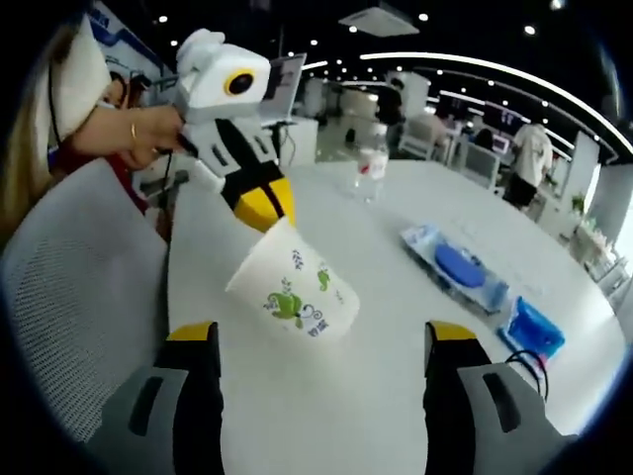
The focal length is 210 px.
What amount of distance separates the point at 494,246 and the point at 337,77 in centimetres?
551.3

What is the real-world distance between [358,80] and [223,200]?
211.95 inches

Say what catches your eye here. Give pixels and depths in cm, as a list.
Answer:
- cup (294, 290): 11.7 cm

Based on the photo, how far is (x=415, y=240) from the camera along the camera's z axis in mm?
337

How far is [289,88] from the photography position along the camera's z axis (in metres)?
0.556

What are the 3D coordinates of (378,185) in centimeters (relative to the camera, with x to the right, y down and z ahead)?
(12.6, -10.5, 43.7)

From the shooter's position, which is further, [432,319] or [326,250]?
[326,250]

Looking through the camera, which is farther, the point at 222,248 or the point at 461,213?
the point at 461,213

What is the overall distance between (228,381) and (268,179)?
0.610 feet

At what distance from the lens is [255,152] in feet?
0.545

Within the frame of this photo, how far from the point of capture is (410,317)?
0.734 feet

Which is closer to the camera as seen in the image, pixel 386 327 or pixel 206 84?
pixel 206 84

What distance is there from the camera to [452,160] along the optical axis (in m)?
2.916

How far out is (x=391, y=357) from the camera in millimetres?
180

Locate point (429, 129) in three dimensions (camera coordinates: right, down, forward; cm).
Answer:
(151.7, -145.7, 237.0)

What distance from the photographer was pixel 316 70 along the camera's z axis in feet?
13.578

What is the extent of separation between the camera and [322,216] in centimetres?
39.2

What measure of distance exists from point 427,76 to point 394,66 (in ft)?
2.791
